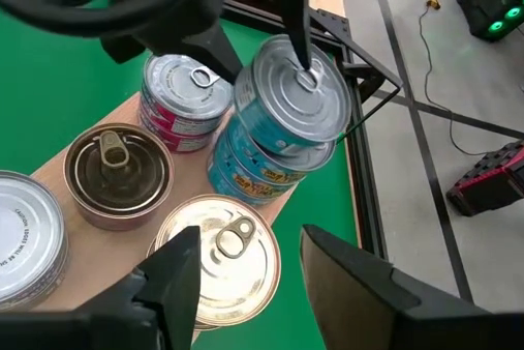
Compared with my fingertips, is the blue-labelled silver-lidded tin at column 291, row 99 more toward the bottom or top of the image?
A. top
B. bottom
A. top
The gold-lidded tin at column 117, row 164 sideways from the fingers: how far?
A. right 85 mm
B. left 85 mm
B. left 85 mm
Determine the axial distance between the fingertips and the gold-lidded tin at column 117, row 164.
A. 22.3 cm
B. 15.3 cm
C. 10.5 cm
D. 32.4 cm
B. 15.3 cm
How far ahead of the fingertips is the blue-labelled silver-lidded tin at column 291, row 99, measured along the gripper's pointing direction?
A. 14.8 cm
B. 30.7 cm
A. 14.8 cm
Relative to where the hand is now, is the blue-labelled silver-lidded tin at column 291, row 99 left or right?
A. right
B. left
A. right
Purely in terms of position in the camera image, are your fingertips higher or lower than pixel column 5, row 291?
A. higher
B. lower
A. higher
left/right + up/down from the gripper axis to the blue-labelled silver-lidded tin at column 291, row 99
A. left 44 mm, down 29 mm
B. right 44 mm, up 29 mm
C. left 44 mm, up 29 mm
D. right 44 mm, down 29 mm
B. right 44 mm, up 29 mm
